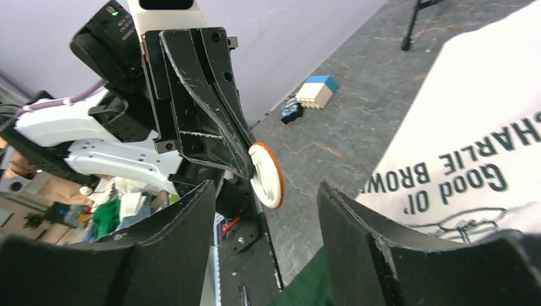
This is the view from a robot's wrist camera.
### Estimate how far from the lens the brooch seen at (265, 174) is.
0.167 m

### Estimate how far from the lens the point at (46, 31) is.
0.578 m

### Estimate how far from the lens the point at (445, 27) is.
0.438 m

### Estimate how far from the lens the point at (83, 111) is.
0.352 m

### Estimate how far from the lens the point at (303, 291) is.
0.344 m

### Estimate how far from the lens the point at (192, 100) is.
0.220 m

